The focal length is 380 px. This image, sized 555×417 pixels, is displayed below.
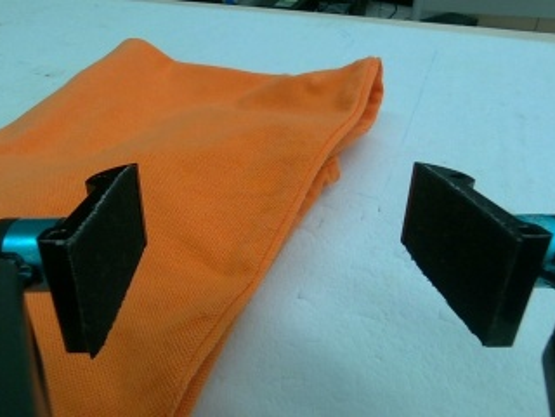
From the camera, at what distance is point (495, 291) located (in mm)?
82

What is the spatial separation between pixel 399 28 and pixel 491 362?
0.33m

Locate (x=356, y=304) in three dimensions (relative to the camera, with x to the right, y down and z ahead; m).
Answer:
(0.031, 0.039, 0.154)

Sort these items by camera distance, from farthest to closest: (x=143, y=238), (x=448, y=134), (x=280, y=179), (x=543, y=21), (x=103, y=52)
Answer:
(x=543, y=21) → (x=103, y=52) → (x=448, y=134) → (x=280, y=179) → (x=143, y=238)

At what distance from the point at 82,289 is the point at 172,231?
9.4 cm

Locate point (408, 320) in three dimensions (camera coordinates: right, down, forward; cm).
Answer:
(5.0, 4.3, 15.0)

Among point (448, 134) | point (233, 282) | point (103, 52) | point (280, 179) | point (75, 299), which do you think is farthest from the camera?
point (103, 52)

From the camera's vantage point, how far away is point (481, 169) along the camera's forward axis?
0.713ft

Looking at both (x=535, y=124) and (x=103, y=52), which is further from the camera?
(x=103, y=52)

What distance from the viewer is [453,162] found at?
222mm

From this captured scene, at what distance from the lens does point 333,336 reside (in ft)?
0.47

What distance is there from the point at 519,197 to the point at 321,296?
0.12 metres

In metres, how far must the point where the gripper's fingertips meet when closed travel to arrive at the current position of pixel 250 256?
0.05

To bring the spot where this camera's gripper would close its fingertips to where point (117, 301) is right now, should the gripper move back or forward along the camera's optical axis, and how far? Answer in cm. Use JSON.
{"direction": "back", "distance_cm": 2.5}

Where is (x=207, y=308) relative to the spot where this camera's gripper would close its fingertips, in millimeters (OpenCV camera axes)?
(-25, 29, 28)

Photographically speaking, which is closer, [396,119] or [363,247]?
[363,247]

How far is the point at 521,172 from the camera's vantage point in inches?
8.47

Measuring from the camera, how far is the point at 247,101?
9.89 inches

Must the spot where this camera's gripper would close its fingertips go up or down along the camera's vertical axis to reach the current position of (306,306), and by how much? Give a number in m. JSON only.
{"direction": "down", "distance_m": 0.031}

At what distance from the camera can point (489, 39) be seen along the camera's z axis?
0.35m

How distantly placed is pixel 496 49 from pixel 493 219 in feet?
1.04

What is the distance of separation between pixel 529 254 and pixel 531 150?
18.5cm

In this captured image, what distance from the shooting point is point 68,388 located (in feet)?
0.36

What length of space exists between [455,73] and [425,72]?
21 mm

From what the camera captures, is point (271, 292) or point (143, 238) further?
point (271, 292)

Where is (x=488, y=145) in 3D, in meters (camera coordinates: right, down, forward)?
(0.124, -0.037, 0.234)

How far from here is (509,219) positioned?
0.275 ft
